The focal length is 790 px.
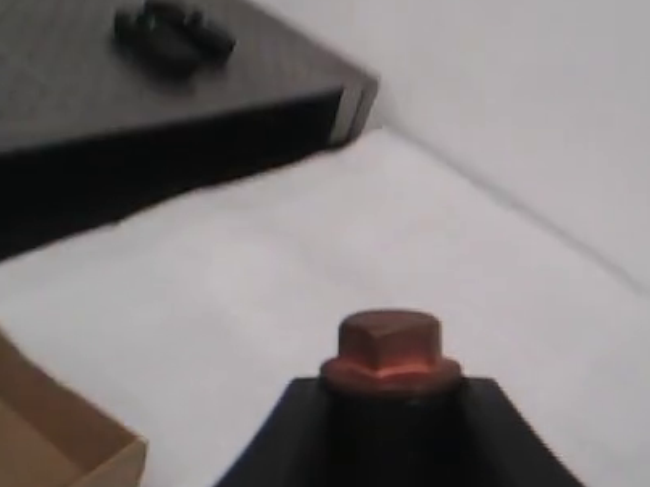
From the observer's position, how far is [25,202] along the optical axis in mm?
538

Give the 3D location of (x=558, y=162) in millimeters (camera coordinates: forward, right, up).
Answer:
(705, 211, 74)

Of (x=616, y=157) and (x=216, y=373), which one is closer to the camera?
(x=216, y=373)

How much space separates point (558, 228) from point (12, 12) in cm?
50.1

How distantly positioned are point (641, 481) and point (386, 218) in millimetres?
287

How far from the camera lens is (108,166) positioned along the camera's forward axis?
579mm

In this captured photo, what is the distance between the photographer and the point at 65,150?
0.54m

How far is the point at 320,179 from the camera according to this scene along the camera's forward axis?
2.293ft

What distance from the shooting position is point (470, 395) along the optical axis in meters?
0.11

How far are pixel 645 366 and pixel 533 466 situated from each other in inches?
23.26

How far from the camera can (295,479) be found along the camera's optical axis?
8.7 centimetres

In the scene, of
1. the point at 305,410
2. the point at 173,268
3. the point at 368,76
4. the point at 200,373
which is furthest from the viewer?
the point at 368,76

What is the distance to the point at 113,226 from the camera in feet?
1.85

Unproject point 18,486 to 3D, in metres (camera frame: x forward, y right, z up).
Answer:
(0.390, -0.142, -0.113)

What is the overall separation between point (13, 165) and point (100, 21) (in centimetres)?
22.7

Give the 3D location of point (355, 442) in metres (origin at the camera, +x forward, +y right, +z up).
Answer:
(0.103, 0.004, -0.025)

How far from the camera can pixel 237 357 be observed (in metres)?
0.50

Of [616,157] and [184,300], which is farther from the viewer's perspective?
[616,157]

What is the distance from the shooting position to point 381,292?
1.959ft

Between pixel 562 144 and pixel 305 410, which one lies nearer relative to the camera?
pixel 305 410

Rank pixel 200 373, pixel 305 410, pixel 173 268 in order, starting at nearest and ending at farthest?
pixel 305 410, pixel 200 373, pixel 173 268

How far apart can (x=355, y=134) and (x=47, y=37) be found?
0.31m
